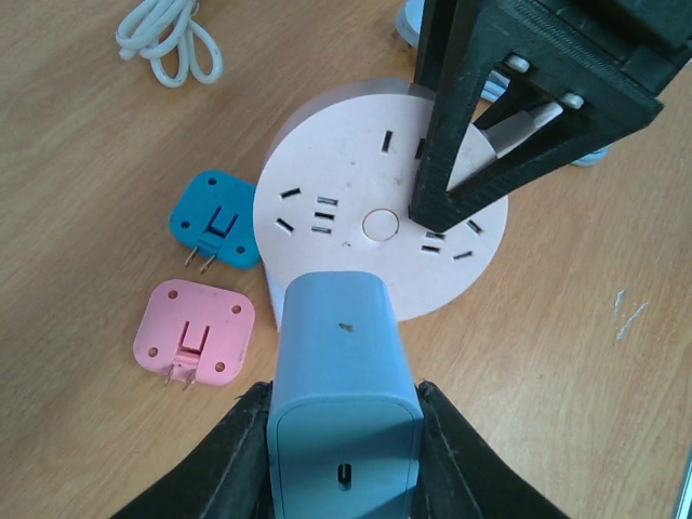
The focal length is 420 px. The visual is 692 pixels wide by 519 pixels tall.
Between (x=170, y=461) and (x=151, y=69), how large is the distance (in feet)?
0.930

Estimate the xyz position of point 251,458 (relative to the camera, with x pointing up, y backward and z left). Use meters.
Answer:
(-0.033, -0.069, 0.015)

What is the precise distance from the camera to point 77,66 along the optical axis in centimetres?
32.0

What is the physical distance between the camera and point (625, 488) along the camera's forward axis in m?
0.281

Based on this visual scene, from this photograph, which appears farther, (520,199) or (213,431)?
(520,199)

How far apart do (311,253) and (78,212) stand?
7.95 inches

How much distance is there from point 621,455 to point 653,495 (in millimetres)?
30

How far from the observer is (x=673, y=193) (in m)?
0.376

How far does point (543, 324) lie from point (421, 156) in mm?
218

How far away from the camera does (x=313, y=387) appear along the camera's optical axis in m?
0.071

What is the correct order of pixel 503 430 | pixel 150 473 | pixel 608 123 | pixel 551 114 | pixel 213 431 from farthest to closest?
pixel 503 430 → pixel 150 473 → pixel 551 114 → pixel 608 123 → pixel 213 431

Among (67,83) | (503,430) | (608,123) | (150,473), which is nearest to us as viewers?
(608,123)

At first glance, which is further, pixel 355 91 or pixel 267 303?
pixel 267 303

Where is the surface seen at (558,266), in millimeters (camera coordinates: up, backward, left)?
(-8, -330, -169)

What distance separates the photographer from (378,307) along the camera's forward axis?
95 millimetres

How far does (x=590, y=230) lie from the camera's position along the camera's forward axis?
0.347 m

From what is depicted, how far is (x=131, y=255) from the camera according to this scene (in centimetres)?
27.9

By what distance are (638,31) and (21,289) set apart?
12.86 inches

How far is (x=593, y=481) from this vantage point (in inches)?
10.98

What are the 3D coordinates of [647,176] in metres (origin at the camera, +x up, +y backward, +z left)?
(0.071, -0.377, -0.274)

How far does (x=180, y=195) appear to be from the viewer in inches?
11.76
